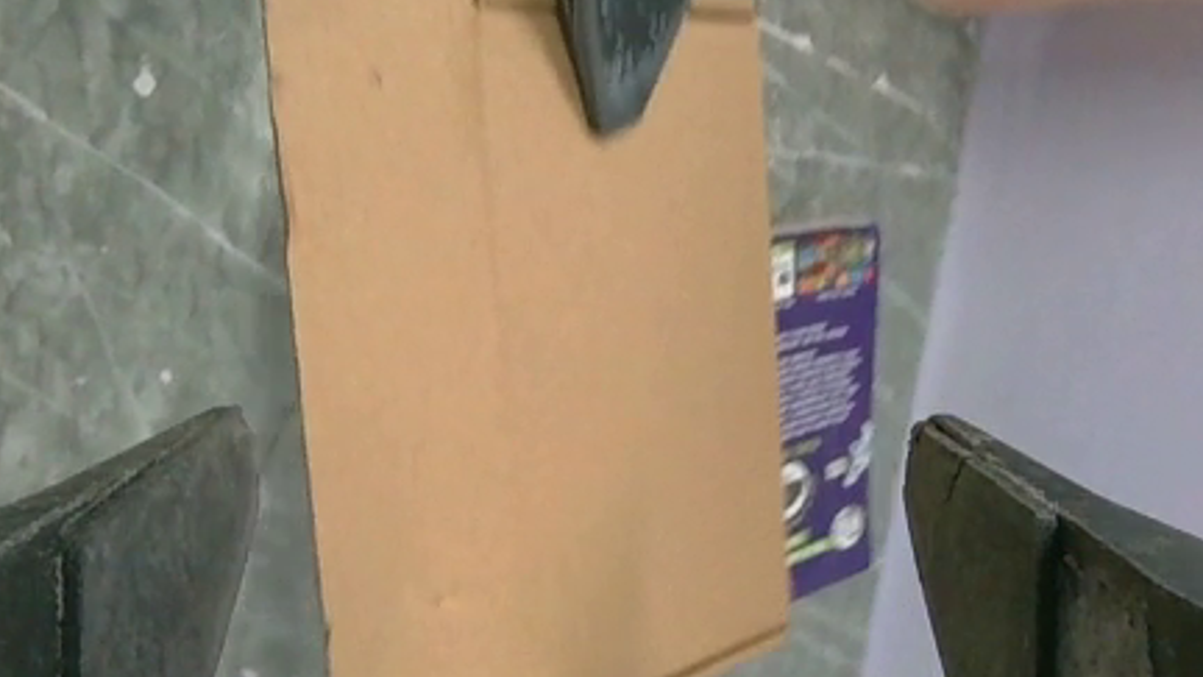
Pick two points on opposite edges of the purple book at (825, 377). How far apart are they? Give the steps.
Actual span ~ 19.5 cm
Opposite edges: (825, 229), (825, 586)
Apparent span = 586 - 229 = 357 px
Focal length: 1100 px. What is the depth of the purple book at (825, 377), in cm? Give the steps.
Depth = focal length * actual span / apparent span = 1100 * 19.5 / 357 = 60.1 cm
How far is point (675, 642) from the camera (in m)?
0.287
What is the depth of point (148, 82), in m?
0.359
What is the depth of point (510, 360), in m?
0.251
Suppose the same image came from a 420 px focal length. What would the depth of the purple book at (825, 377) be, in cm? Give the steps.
Depth = focal length * actual span / apparent span = 420 * 19.5 / 357 = 22.9 cm
